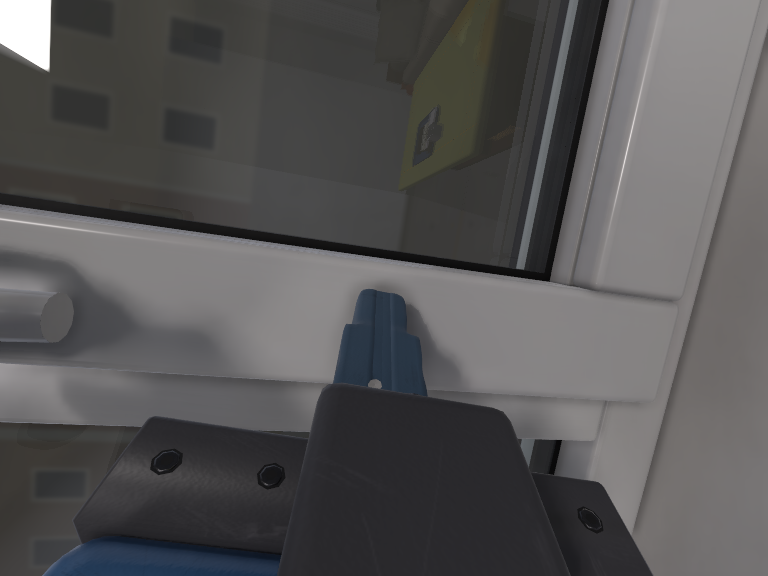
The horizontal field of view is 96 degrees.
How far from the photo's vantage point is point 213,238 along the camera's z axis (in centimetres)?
14.9

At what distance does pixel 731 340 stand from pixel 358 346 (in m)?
0.234

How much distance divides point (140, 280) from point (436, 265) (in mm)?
144

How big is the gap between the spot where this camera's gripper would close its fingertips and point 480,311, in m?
0.054

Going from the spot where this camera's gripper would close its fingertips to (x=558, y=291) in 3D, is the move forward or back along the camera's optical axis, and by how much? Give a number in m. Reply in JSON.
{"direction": "forward", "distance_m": 0.023}

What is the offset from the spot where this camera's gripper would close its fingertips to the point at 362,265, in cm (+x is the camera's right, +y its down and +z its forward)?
(-0.7, -2.4, 0.1)

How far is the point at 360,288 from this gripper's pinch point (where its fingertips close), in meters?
0.015

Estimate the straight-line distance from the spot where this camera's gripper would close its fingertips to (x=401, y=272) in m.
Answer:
0.024

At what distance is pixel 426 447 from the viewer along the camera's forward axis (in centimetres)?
4.7

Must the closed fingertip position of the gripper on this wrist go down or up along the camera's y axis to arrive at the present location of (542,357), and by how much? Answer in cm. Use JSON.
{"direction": "down", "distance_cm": 2.4}

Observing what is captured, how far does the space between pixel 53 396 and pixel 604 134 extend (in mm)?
310

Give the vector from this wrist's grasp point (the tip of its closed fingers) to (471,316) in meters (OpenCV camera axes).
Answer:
(0.047, 0.001, 0.015)

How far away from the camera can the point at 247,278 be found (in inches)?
5.89

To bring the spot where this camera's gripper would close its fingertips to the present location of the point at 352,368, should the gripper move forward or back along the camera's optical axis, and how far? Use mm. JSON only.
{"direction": "back", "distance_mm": 54}

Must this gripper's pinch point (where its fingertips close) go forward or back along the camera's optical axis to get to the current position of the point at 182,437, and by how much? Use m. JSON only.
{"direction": "back", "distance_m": 0.094}

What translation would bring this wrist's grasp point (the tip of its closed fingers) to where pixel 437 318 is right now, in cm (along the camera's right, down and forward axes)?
(2.9, 0.2, 1.2)

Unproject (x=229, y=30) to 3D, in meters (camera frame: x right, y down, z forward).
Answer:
(-0.706, -1.176, 1.586)

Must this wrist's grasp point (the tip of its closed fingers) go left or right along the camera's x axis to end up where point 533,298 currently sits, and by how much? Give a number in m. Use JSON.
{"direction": "right", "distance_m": 0.080}

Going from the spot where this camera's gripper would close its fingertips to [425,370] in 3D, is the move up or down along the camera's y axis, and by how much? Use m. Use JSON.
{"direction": "down", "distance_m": 0.028}

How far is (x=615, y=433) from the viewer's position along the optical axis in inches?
9.06
